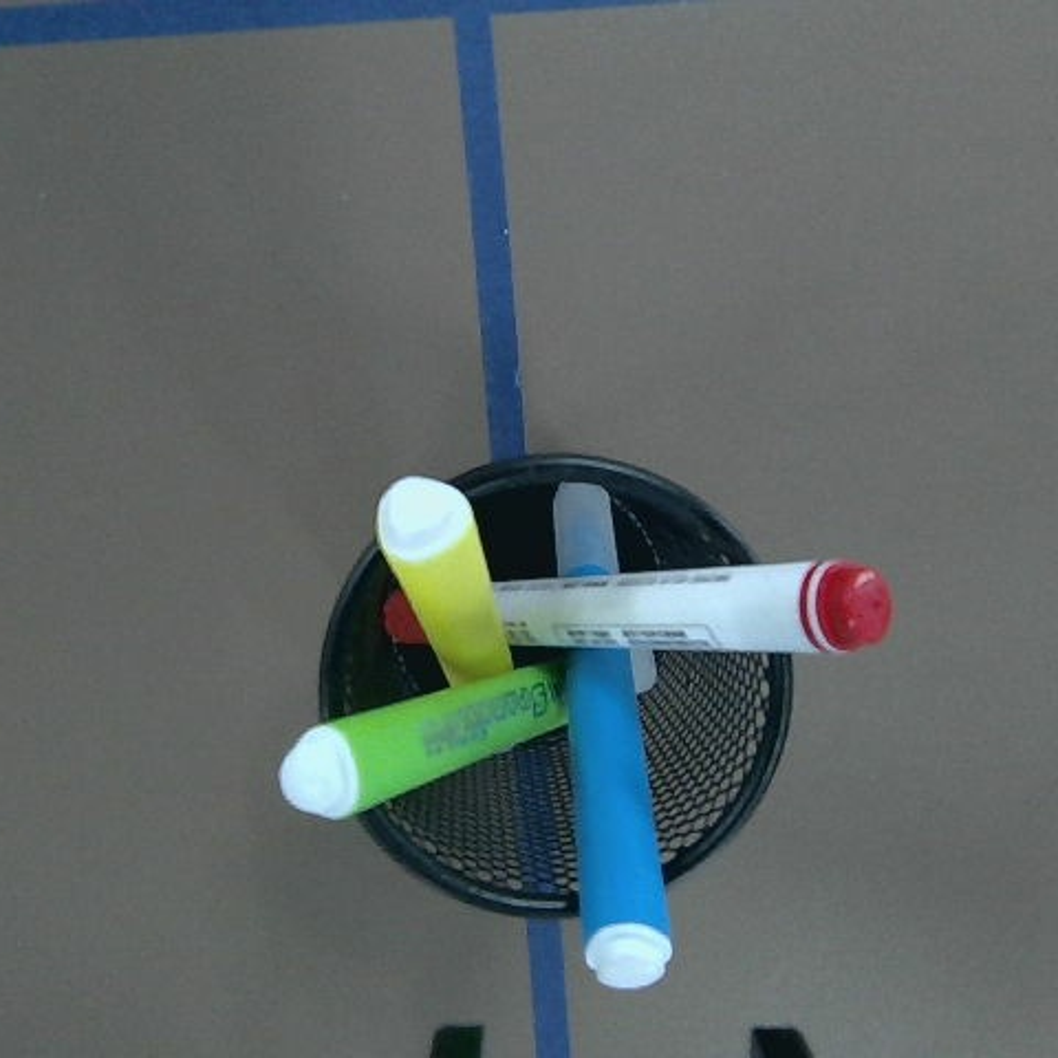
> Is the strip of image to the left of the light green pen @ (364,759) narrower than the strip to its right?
yes
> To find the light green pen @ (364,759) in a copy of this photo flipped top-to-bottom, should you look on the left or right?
left
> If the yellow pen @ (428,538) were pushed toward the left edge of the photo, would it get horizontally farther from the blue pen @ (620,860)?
yes
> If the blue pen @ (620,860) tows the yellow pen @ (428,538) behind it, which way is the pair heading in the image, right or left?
right
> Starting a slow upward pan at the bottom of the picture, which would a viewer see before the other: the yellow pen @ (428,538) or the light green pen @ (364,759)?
the light green pen
